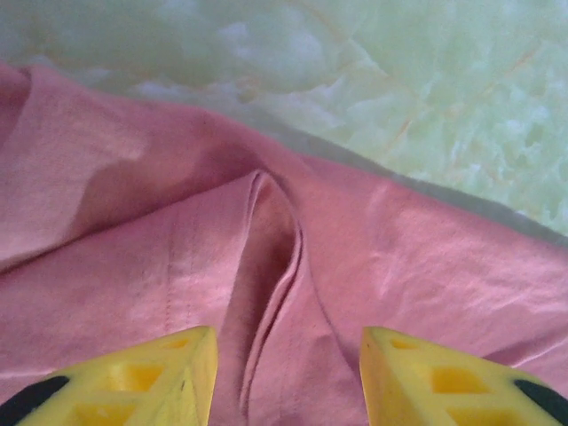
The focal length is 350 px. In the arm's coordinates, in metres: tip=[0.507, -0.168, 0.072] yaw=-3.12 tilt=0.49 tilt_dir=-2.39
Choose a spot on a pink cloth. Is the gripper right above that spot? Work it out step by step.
Pink cloth: at (156, 219)
Where the gripper would land: (244, 266)
Offset right in the picture ≈ -0.032 m
Offset up in the picture ≈ 0.023 m
Picture right, in the arm's axes = (cos(yaw), sin(yaw)) = (cos(-3.12), sin(-3.12)) = (-1.000, -0.022)
Picture up, in the arm's axes = (-sin(yaw), cos(yaw)) = (0.022, -1.000)
Move = offset right · picture right + offset up · picture up = -0.032 · (-1.000, -0.022) + 0.023 · (0.022, -1.000) = (0.033, -0.022) m
New position = tip + move = (0.507, -0.168) + (0.033, -0.022) = (0.540, -0.190) m
Length of the move = √(0.033² + (-0.022)²) = 0.040 m
Lined up (within 0.02 m)? 0.040 ≥ 0.02, so no
